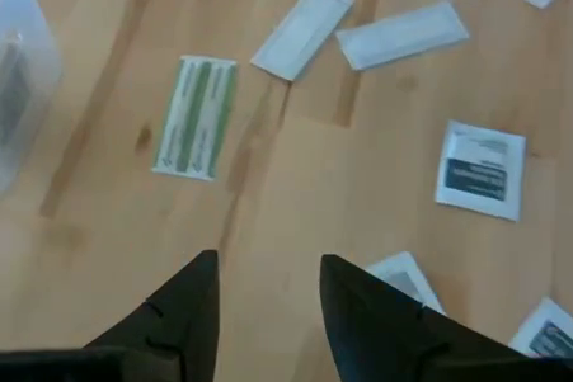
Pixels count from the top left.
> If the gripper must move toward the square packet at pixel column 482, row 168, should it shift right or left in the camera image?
Right
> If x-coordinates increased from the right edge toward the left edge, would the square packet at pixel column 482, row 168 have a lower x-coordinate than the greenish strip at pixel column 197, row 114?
Yes
